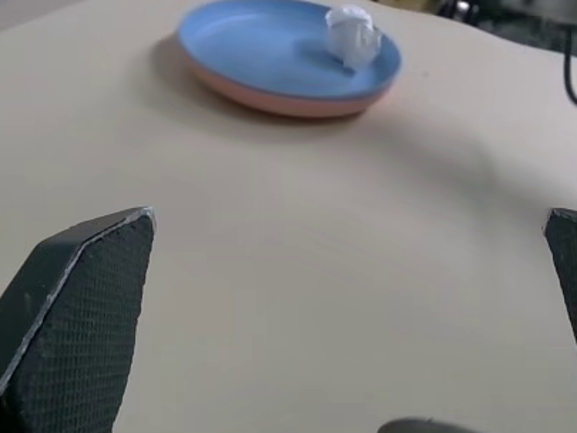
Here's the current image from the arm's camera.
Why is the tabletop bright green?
It is not green; it is off-white.
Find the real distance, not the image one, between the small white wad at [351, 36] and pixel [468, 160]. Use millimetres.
Approximately 156 mm.
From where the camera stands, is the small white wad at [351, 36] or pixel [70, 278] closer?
Pixel [70, 278].
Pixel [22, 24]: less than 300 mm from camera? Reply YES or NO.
NO.
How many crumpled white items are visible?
One.
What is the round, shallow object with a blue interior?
A shallow dish or plate.
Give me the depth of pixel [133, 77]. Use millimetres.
Approximately 435 mm.
